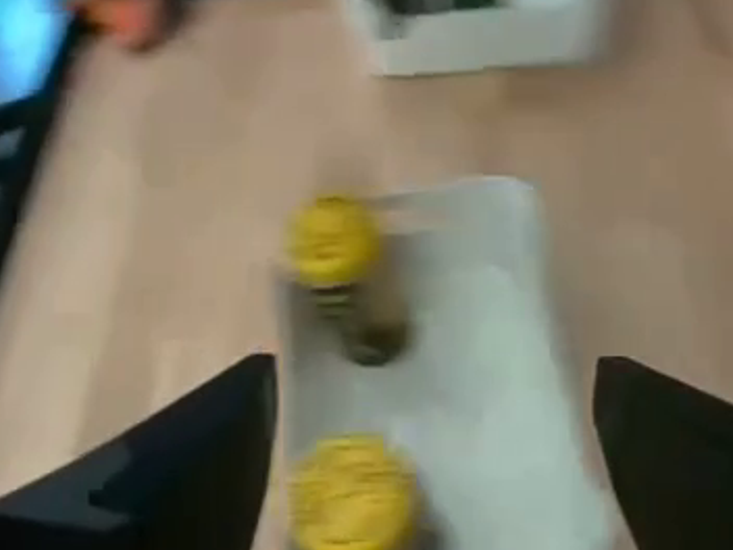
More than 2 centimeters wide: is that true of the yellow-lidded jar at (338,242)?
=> Yes
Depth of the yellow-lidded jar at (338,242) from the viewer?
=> The camera is 31.7 centimeters from the yellow-lidded jar at (338,242).
